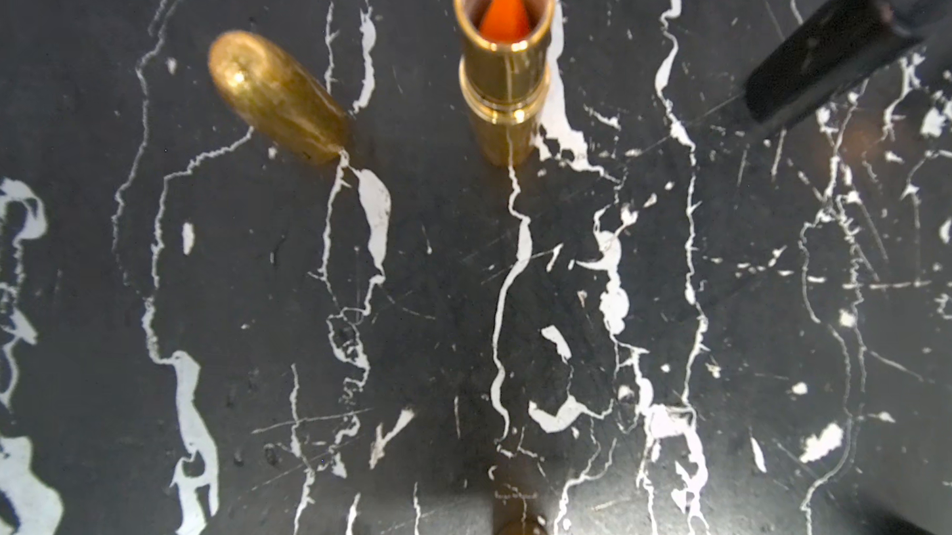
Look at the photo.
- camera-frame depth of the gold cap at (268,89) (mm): 95
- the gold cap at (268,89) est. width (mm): 17
